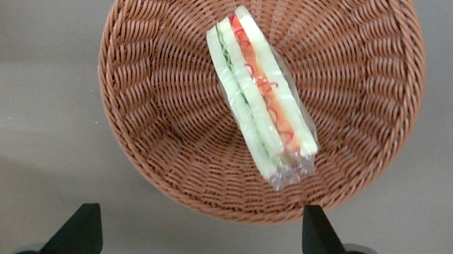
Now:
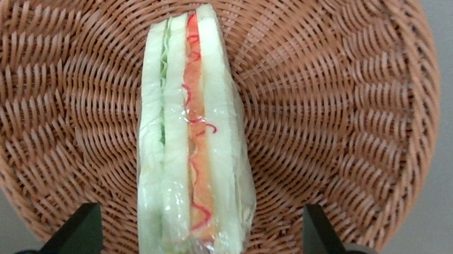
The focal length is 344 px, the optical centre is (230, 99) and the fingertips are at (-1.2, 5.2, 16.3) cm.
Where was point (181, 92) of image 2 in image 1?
[246, 69]
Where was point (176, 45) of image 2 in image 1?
[229, 40]
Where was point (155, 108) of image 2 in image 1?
[233, 84]
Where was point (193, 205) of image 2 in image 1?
[280, 132]
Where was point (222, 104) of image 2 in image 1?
[275, 68]
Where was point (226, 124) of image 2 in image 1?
[283, 80]
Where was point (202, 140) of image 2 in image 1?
[272, 93]
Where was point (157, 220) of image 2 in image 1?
[262, 147]
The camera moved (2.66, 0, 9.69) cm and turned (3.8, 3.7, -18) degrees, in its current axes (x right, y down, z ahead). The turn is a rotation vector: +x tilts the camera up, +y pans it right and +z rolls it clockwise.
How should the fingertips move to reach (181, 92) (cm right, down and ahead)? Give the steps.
Match in image 1: (246, 69)
Lens distortion: small
With the camera's turn undone = (246, 69) rotated by (-3.8, -3.7, 18) degrees = (229, 94)
Parallax in x = 229 - 181 = 48 px
Pixels from centre = 229 - 230 = -1 px
Depth = (focal length * move right - pixels from centre * move ahead) / parallax = (344 * 2.66 - (-1) * 9.69) / 48 = (915.04 - (-9.69)) / 48 = 924.73 / 48 = 19.3 cm
Right of the camera = (x - centre x) * depth / focal length = (181 - 230) * 19.3 / 344 = -2.7 cm
Down from the camera = (y - centre y) * depth / focal length = (92 - 99) * 19.3 / 344 = -0.4 cm
From the fingertips = (right, down, depth) - fingertips = (-2.7, -0.4, 19.3) - (-1.2, 5.2, 16.3) = (-1.5, -5.6, 3.0) cm
Between the fingers? no
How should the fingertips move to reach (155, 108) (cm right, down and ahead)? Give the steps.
Match in image 1: (233, 84)
Lens distortion: small
With the camera's turn undone = (233, 84) rotated by (-3.8, -3.7, 18) degrees = (212, 105)
Parallax in x = 212 - 155 = 57 px
Pixels from centre = 212 - 230 = -18 px
Depth = (focal length * move right - pixels from centre * move ahead) / parallax = (344 * 2.66 - (-18) * 9.69) / 57 = (915.04 - (-174.42)) / 57 = 1089.46 / 57 = 19.1 cm
Right of the camera = (x - centre x) * depth / focal length = (155 - 230) * 19.1 / 344 = -4.2 cm
Down from the camera = (y - centre y) * depth / focal length = (108 - 99) * 19.1 / 344 = 0.5 cm
From the fingertips = (right, down, depth) - fingertips = (-4.2, 0.5, 19.1) - (-1.2, 5.2, 16.3) = (-3.0, -4.7, 2.8) cm
Between the fingers? no
